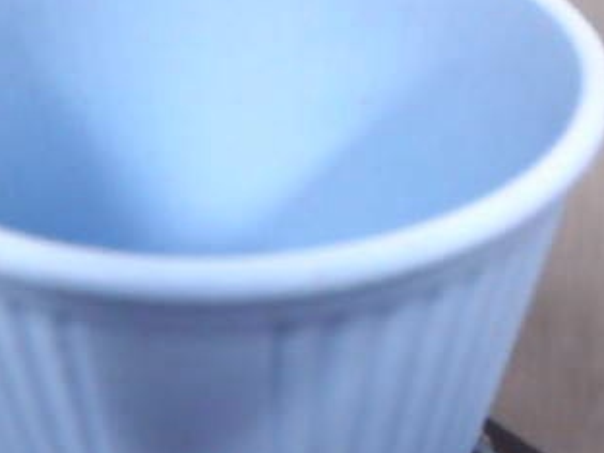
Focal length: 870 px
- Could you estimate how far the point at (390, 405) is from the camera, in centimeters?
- 7.4 cm
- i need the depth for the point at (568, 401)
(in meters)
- 0.202 m
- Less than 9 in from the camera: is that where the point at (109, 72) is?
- yes
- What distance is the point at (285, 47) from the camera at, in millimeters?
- 121 mm
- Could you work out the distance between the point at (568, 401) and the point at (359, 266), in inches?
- 6.1 in
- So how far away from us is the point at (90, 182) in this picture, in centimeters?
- 12.4 cm
